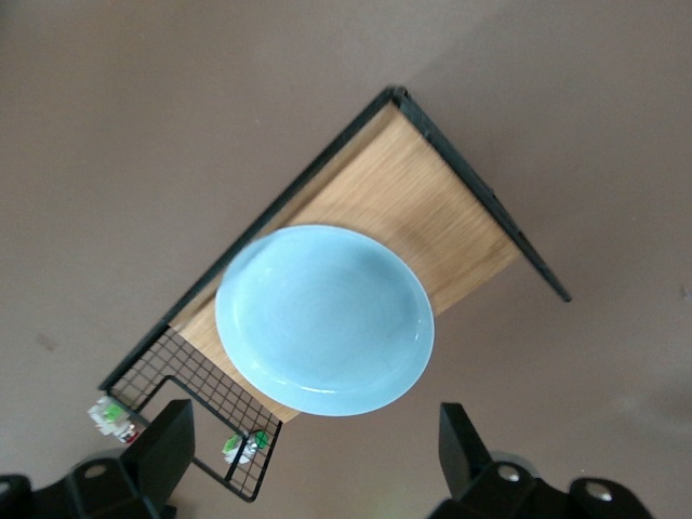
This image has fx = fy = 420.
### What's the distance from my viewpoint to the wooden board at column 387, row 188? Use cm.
31.2 centimetres

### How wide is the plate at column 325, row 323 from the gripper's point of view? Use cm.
18.1 centimetres

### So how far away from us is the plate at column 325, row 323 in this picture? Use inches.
14.6 inches

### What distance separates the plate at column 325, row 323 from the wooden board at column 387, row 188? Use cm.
13.4 centimetres

